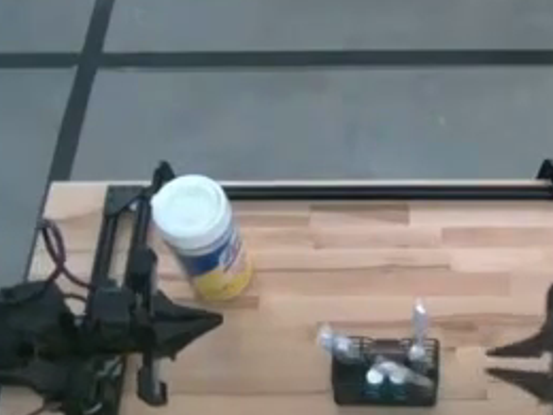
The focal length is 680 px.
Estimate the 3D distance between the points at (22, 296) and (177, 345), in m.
0.180
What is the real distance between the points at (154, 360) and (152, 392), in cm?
5.2
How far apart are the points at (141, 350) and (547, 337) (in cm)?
47.4
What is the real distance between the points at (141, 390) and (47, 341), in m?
0.112
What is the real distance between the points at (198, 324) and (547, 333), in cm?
41.1
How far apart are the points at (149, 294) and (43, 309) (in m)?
0.134
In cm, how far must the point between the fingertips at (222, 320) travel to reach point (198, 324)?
2.9
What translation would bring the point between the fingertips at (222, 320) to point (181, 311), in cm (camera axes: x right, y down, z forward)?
-4.5, -1.1, -1.3
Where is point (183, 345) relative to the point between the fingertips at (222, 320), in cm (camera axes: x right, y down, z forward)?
-4.7, 3.1, 0.2
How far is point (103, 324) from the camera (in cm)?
77.6
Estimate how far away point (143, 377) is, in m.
0.757
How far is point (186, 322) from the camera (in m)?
0.823
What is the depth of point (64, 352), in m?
0.776
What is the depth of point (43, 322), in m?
0.699
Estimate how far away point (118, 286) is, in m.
0.742
